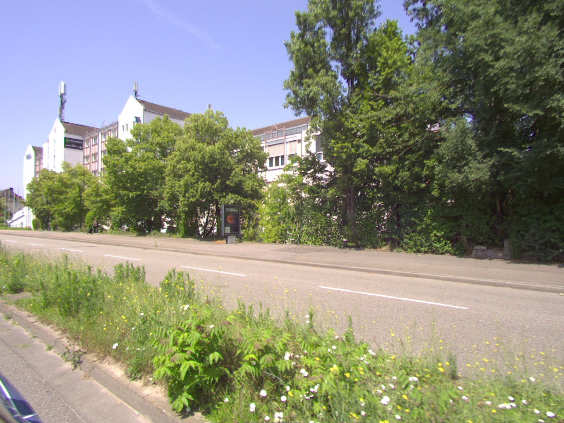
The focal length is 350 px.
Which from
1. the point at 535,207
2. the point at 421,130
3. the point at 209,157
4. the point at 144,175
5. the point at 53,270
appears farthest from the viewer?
the point at 144,175

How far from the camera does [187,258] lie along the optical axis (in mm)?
15132

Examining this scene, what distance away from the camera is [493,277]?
31.3ft

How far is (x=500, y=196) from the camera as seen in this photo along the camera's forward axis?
13615 millimetres

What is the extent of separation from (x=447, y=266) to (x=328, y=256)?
15.6ft

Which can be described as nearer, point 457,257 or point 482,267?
point 482,267

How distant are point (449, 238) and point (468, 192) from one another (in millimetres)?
2234

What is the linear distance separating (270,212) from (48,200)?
40499mm

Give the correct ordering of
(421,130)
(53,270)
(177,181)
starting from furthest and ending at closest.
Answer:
(177,181) > (421,130) > (53,270)

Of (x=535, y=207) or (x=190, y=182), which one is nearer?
(x=535, y=207)

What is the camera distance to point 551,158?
10.6 metres

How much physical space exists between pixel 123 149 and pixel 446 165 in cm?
2582

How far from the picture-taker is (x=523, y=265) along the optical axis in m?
11.3

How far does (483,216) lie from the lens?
13.5m

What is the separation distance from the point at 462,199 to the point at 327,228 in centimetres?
668

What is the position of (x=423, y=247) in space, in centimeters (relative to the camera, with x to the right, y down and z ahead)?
(602, 151, 1503)

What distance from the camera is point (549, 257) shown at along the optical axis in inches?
471

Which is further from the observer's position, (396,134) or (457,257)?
(396,134)

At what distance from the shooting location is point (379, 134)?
15.5m

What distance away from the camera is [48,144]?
218 feet

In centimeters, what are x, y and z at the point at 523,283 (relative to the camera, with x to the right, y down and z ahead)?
(591, 172, 865)

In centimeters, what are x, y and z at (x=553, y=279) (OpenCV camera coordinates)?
(690, 169, 898)

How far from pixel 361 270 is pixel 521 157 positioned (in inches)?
259
